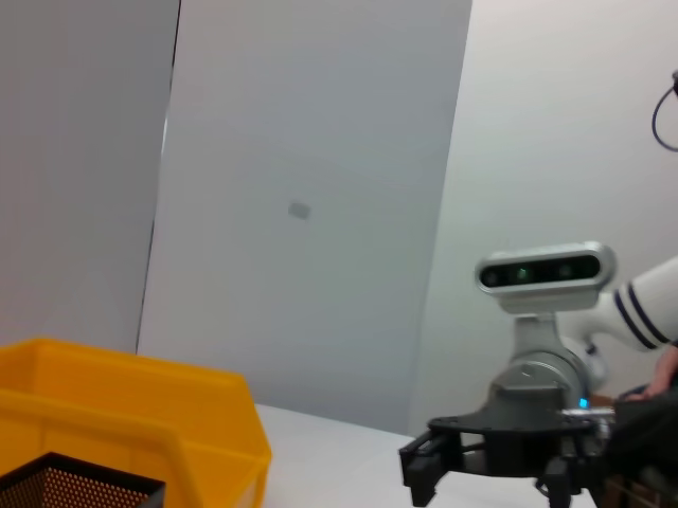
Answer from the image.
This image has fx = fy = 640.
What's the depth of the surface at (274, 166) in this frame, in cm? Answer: 91.5 cm or so.
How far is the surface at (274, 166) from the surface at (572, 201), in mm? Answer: It comes to 1170 mm.
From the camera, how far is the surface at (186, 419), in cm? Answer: Close to 52.6 cm.
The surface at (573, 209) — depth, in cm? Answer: It's about 181.4 cm away.
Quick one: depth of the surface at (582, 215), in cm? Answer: Somewhere near 181.4 cm.
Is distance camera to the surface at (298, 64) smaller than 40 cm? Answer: No.
